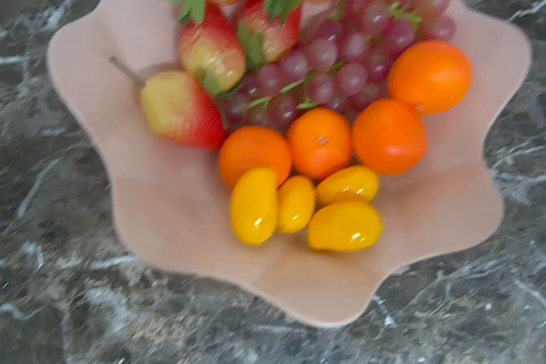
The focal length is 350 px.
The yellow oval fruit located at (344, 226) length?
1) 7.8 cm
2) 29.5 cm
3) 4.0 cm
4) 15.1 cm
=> 3
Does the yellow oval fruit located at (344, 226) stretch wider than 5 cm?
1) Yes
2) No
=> 2
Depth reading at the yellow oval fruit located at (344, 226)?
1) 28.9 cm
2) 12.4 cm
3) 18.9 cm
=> 3
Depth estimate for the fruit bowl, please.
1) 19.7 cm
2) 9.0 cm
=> 1
